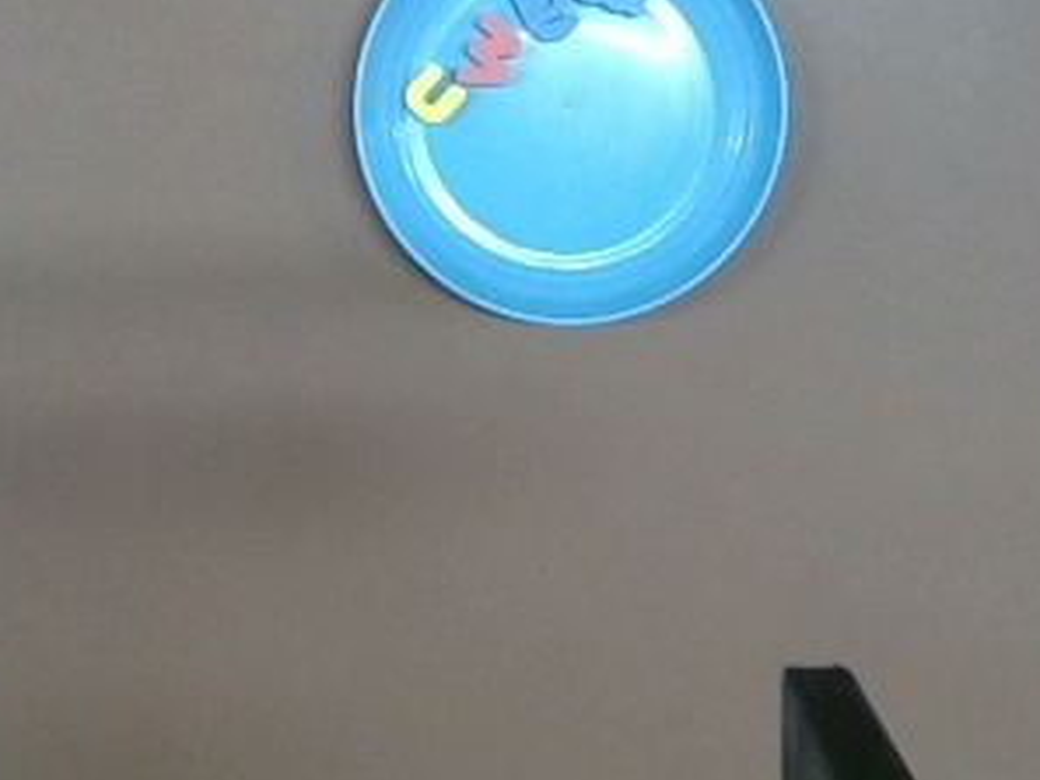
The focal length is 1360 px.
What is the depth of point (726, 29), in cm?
62.4
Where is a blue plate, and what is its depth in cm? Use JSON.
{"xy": [593, 162], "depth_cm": 63.6}
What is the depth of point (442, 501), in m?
0.66
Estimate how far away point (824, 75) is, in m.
0.64
